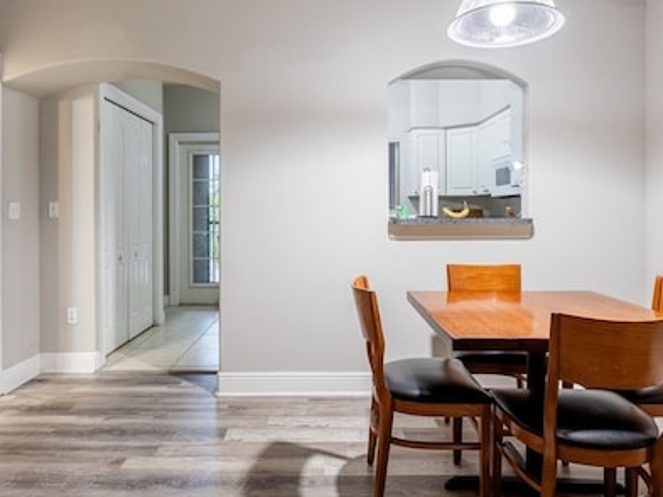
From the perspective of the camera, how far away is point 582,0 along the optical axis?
319 centimetres

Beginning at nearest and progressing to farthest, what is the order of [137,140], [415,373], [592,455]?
[592,455] < [415,373] < [137,140]

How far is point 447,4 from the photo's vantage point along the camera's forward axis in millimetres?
3157

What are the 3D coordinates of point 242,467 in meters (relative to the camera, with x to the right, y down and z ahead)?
(-0.41, 0.99, 2.32)

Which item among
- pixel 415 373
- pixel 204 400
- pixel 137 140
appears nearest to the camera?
pixel 415 373

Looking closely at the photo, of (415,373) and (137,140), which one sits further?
(137,140)

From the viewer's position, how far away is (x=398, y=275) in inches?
129

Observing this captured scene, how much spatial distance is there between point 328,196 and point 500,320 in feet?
5.27

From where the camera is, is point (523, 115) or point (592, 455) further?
point (523, 115)

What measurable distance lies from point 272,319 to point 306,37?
1837 millimetres

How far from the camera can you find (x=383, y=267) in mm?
3260

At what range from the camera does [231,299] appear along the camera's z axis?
3226 mm

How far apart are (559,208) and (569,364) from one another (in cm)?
205

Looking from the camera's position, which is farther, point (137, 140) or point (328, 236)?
point (137, 140)

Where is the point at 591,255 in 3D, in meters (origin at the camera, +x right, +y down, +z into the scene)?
(1.67, 0.04, 3.29)

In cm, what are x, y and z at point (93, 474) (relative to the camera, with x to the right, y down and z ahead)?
(-106, 100, 225)

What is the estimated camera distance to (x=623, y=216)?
3284 millimetres

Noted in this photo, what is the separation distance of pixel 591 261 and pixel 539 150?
0.79m

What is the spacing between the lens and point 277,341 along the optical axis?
3.27 meters

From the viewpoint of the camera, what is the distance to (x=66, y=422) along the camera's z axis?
2.81 m

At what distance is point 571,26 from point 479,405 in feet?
8.54

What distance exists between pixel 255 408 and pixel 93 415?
931mm

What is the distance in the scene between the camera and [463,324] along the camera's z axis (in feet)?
5.94
